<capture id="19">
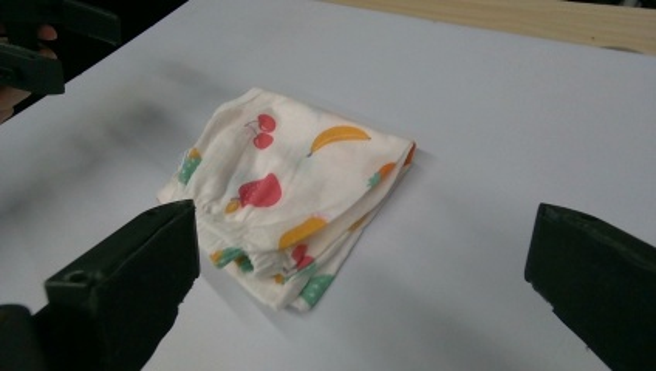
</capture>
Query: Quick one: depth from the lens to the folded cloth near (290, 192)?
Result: 9.0 in
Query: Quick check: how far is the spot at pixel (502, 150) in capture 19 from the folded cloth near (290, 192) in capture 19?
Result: 5.6 in
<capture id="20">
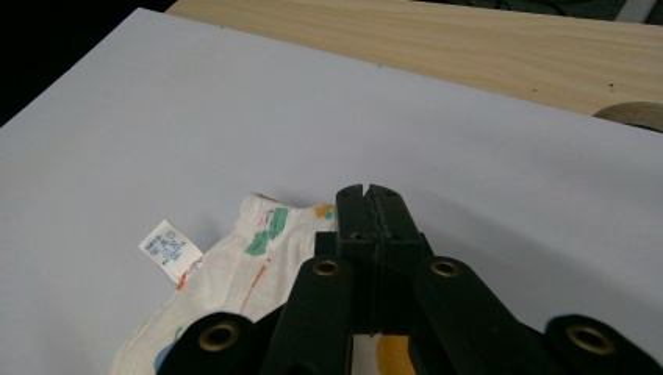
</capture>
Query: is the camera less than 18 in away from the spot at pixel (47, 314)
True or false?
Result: True
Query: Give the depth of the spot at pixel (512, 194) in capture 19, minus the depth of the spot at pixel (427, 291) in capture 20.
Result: 5.2 in
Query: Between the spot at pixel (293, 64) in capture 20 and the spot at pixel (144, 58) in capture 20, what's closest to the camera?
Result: The spot at pixel (293, 64) in capture 20
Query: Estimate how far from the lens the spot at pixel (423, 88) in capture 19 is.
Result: 10.8 in
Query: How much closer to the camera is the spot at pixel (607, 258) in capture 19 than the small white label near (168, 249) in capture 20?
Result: 4.2 in
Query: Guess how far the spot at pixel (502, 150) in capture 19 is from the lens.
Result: 8.7 in
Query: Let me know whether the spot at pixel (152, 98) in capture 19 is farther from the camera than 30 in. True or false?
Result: False
